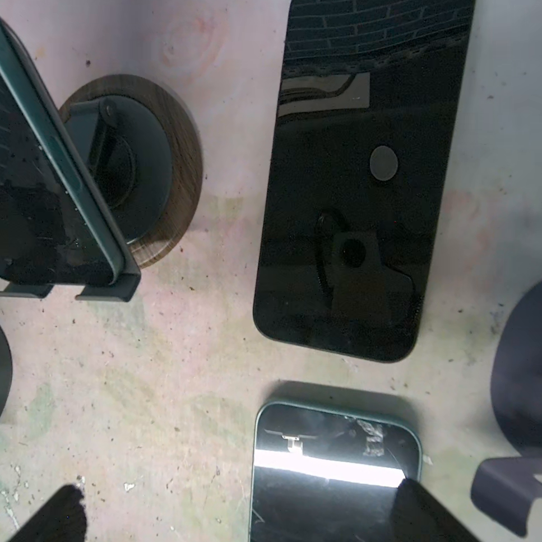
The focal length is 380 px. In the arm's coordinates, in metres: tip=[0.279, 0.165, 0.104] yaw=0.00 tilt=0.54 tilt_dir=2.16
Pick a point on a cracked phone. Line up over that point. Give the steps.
Cracked phone: pixel (326, 492)
Going straight down, the gripper lands at: (286, 397)
Error right in the image: about 0.018 m
Error up in the image: about -0.040 m
Image right, in the arm's axes = (cos(yaw), sin(yaw)) = (cos(0.00), sin(0.00)) = (1.000, 0.000)
Image up, in the arm's axes = (-sin(yaw), cos(yaw)) = (0.000, 1.000)
Move = error right * image right + error up * image up = 0.018 * (1.000, 0.000) + (-0.040) * (0.000, 1.000) = (0.018, -0.040) m
Target = tip + move = (0.279, 0.165) + (0.018, -0.040) = (0.297, 0.125) m
Length of the move = sqrt(0.018^2 + (-0.040)^2) = 0.044 m
Lined up to begin with (within 0.02 m)? 0.044 >= 0.02, so no
